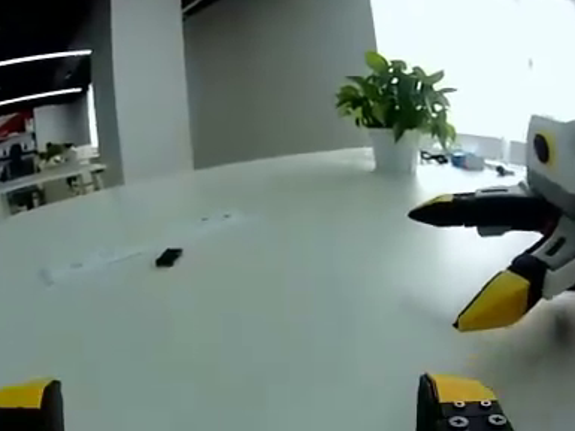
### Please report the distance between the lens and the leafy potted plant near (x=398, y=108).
about 0.78 m

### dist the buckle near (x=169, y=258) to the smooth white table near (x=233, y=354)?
about 0.17 m

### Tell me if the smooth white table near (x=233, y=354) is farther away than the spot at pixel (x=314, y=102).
no

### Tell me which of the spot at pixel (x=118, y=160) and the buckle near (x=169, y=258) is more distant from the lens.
the spot at pixel (x=118, y=160)

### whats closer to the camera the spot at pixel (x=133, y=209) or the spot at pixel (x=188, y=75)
the spot at pixel (x=133, y=209)

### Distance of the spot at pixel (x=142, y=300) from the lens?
about 0.25 m

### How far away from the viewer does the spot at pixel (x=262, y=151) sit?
about 3.03 m

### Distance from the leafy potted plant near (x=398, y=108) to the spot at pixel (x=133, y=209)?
about 0.69 m

